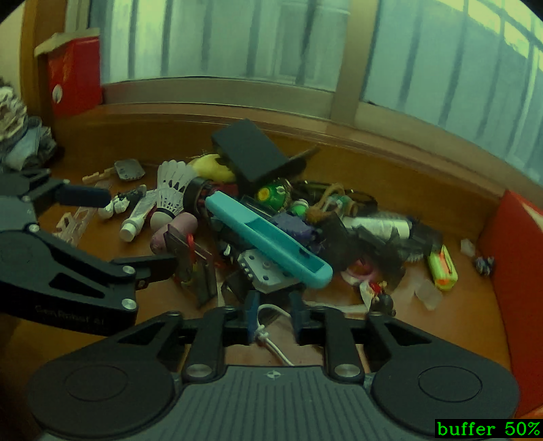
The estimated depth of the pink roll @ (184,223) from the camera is 26 centimeters.
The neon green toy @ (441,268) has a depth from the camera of 27 centimeters.
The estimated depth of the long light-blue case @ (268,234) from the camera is 25 centimeters.
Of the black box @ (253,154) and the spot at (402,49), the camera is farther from the spot at (402,49).
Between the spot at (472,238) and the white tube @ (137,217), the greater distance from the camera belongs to the spot at (472,238).
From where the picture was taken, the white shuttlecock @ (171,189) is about 28 centimeters away.
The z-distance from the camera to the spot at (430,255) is 29 centimeters.
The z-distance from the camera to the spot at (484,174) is 38 centimeters.
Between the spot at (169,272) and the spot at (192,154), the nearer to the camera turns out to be the spot at (169,272).
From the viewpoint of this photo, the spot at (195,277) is 20 centimeters away.
